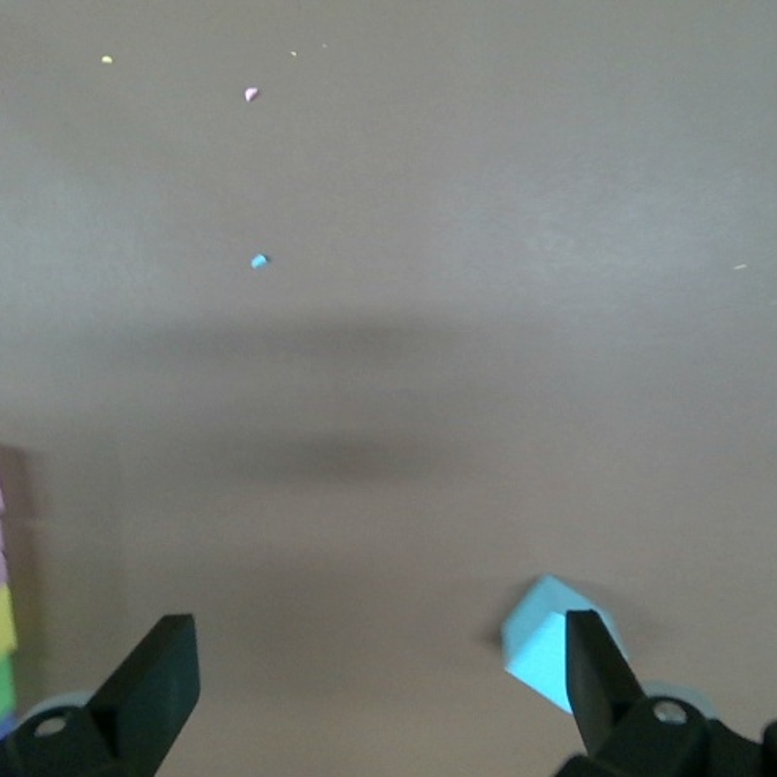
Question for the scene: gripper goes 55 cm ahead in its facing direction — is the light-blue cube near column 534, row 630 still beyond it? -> no
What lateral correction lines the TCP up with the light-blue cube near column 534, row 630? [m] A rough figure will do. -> right by 0.09 m
